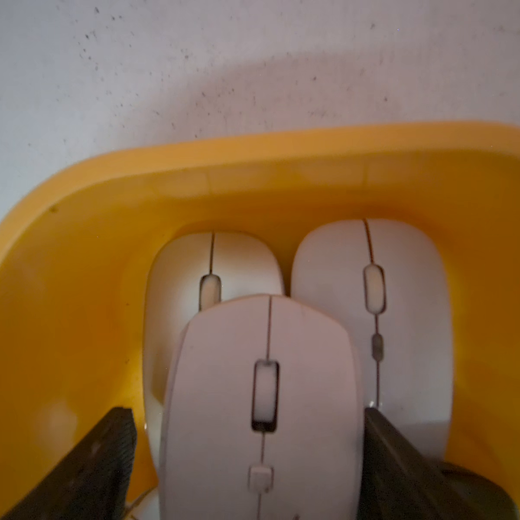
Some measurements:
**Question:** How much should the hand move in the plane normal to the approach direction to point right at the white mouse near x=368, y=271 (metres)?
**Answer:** 0.040 right, 0.038 up

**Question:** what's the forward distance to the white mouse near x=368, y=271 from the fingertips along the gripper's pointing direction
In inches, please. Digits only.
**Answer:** 1.1

